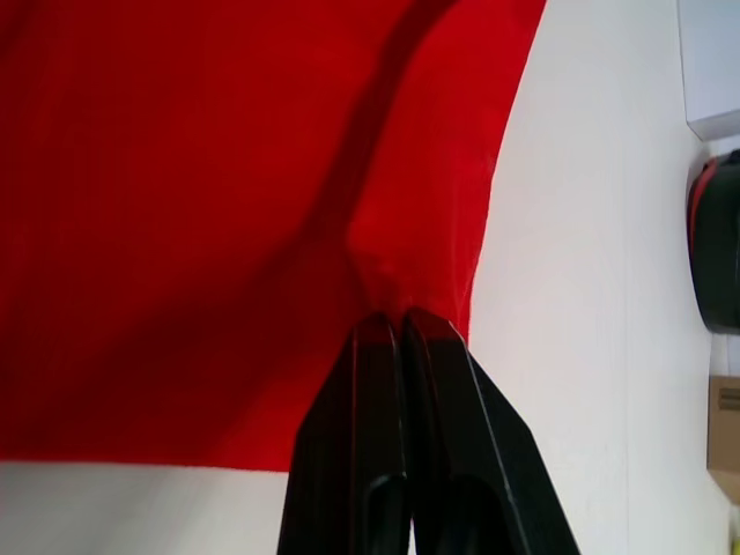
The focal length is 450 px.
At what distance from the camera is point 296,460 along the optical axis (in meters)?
0.06

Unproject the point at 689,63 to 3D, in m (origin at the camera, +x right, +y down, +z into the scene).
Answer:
(0.337, -0.228, 0.471)

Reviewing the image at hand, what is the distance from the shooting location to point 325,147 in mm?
116

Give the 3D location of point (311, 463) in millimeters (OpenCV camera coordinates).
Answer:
(-8, 24, 60)

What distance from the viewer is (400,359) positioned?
78mm

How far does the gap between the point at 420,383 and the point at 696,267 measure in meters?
0.44

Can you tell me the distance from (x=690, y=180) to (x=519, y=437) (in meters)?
0.45

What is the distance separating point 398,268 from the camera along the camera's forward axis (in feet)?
0.34

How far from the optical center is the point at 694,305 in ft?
1.23

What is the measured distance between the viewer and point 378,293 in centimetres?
9.7

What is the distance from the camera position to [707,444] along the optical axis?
14.53 inches

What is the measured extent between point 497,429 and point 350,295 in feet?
0.15

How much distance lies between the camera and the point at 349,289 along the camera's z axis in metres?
0.10

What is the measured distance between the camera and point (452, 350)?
0.239ft

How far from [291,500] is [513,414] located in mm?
33

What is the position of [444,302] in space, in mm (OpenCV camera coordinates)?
(17, 5, 104)
